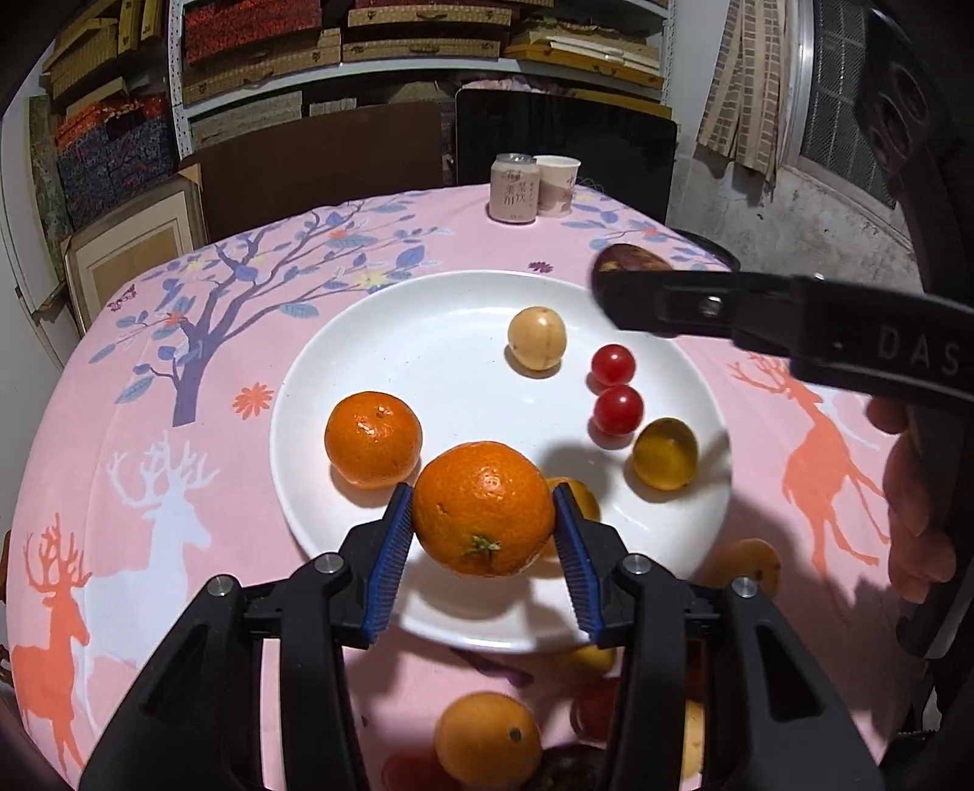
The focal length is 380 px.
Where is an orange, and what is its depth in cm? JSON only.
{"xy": [481, 501], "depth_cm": 10.1}
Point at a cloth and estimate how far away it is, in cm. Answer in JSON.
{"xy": [238, 311], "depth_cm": 30.3}
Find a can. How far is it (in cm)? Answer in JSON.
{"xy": [515, 174], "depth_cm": 40.9}
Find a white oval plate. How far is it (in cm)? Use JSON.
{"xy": [427, 341], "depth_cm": 26.1}
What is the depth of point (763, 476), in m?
0.20
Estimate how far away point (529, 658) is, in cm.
13.6
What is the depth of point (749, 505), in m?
0.19
